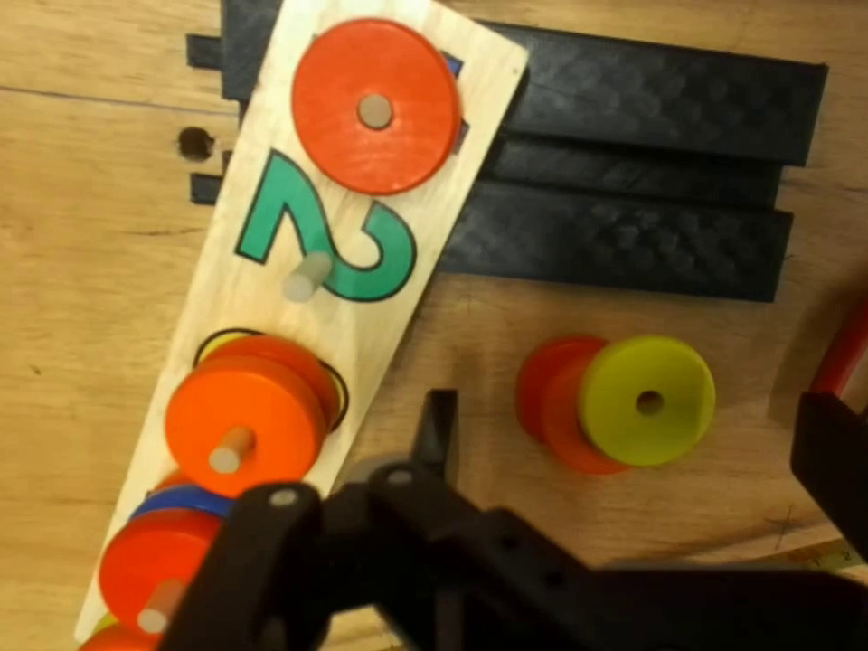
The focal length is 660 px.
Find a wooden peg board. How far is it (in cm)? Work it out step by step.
Position in the image: (367, 329)
Opposite edges: (186, 298), (388, 365)
Size in the image = sqrt((388 - 186)^2 + (365 - 298)^2) = 213 px
True size ≈ 5.2 cm
Distance from the camera = focal length * true size / size in the image = 660 * 5.2 / 213 = 16.1 cm
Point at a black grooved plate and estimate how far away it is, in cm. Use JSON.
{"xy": [665, 104], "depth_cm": 17.0}
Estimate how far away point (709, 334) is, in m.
0.205
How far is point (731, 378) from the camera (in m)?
0.209
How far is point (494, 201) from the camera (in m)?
0.175
